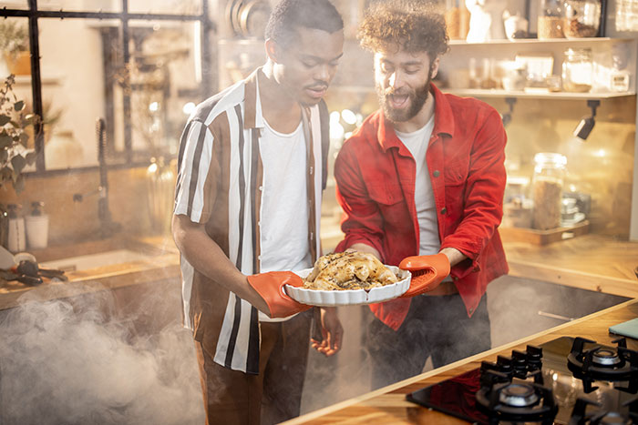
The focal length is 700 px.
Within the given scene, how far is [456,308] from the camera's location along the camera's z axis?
2.09 metres

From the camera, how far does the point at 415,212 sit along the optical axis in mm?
1962

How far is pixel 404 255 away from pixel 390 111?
0.41 metres

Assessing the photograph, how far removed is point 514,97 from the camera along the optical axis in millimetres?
2791

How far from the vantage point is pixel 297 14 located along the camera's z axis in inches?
71.9

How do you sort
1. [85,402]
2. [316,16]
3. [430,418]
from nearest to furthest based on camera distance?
1. [430,418]
2. [316,16]
3. [85,402]

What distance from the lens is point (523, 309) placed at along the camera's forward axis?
7.86 ft

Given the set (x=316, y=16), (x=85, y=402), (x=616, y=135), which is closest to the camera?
(x=316, y=16)

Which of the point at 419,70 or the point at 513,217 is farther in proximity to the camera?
the point at 513,217

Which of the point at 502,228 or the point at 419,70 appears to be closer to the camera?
the point at 419,70

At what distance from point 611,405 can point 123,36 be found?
87.3 inches

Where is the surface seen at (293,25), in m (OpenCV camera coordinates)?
(-0.07, -0.49, 1.80)

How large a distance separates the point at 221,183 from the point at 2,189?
3.20 feet

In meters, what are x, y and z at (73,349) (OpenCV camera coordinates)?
(-0.76, 0.43, 2.16)

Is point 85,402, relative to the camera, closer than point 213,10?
Yes

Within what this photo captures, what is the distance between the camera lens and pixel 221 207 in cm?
178

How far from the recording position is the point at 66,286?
213 centimetres

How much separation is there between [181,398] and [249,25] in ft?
4.49

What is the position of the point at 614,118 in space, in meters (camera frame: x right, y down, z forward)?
(1.09, -0.35, 2.57)

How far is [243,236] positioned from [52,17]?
1.22 m

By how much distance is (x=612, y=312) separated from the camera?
5.18 ft

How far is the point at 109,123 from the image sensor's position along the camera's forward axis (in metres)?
2.69

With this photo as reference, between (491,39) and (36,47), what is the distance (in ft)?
5.31
